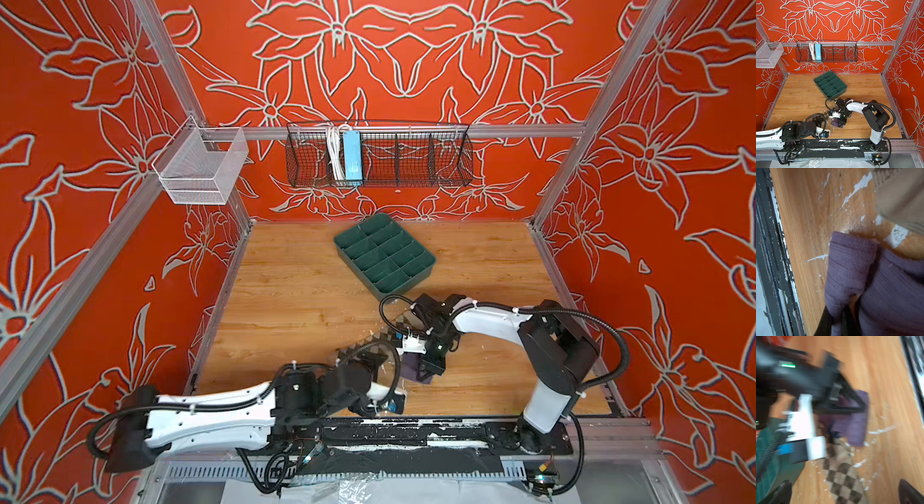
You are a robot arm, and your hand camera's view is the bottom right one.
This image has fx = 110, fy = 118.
[request] How far should I advance the hand so its fingertips are level with the beige sock at [847, 488]?
(a) 84 mm (b) 40 mm (c) 58 mm (d) 28 mm
[reply] a
[request] Work out how much the end effector should move sideways and vertically to point at the beige sock at [847, 488].
(a) 11 mm right, 128 mm up (b) 11 mm right, 128 mm down
[reply] b
